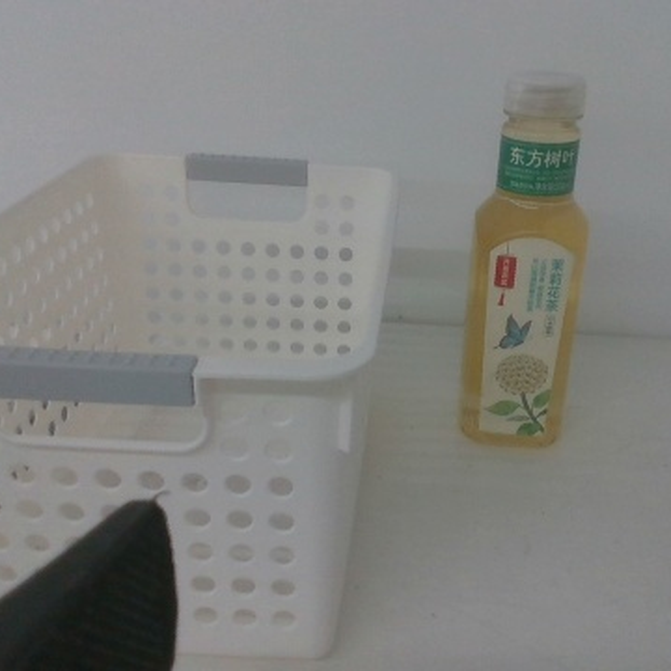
Let me know the length of the yellow tea bottle at (530, 220). Roughly is fine. Write numbers in words.
Twenty centimetres.
Checking: how far is the yellow tea bottle at (530, 220) from my camera right now? Roughly is fine. Write numbers in words.
Forty-two centimetres.
how wide the yellow tea bottle at (530, 220) is? Roughly is fine. Write numbers in words.
Six centimetres.
